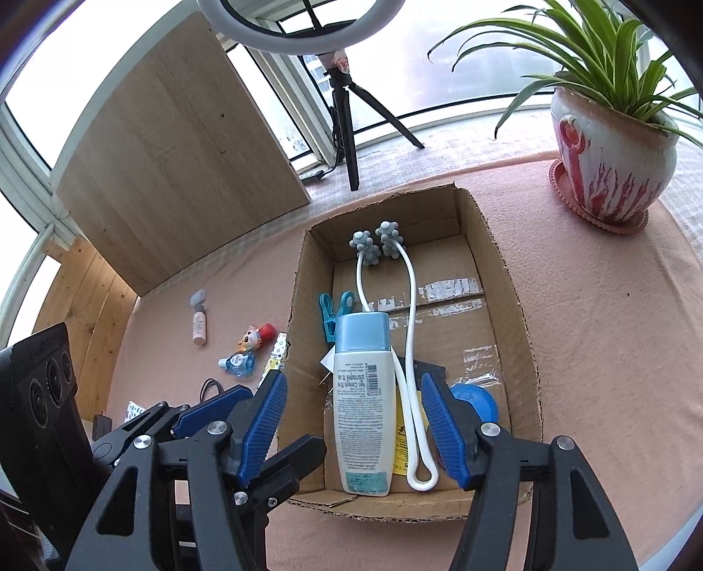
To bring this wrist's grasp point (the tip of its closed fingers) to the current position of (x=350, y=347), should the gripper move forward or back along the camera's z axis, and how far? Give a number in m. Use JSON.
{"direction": "forward", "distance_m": 0.068}

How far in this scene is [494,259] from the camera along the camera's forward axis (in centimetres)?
18.5

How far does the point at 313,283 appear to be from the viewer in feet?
0.872

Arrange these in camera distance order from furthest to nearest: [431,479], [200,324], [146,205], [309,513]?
1. [146,205]
2. [200,324]
3. [309,513]
4. [431,479]

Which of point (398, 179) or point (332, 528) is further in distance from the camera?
point (398, 179)

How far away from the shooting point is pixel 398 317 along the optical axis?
250 millimetres

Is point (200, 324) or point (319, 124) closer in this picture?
point (200, 324)

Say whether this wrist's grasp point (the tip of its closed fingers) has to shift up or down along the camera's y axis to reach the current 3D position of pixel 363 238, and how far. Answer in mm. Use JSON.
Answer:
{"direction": "up", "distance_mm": 100}

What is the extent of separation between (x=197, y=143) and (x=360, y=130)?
31.0 cm

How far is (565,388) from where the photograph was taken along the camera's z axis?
16.0 cm

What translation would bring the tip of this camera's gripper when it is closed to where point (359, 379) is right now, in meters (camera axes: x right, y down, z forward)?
(0.003, 0.016, 0.056)

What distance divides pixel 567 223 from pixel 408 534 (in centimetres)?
34.2

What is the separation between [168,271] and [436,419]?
2.081 ft

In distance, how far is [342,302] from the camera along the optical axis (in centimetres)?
25.8

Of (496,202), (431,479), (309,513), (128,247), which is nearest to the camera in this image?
(431,479)

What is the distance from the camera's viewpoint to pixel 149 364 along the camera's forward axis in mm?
400

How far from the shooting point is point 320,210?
1.314 ft

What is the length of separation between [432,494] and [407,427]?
2.27 inches

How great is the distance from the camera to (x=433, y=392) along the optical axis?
0.329 feet

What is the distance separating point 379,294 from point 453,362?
0.101 m

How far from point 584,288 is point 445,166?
0.857 ft

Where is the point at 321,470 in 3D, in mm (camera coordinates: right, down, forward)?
(-26, 140, 197)

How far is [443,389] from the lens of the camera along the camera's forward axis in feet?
0.325

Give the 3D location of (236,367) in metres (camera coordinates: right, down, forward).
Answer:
(-0.133, 0.072, 0.284)

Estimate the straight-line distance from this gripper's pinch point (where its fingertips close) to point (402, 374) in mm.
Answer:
77

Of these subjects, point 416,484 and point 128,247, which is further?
point 128,247

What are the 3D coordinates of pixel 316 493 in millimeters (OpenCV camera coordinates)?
(-29, 148, 174)
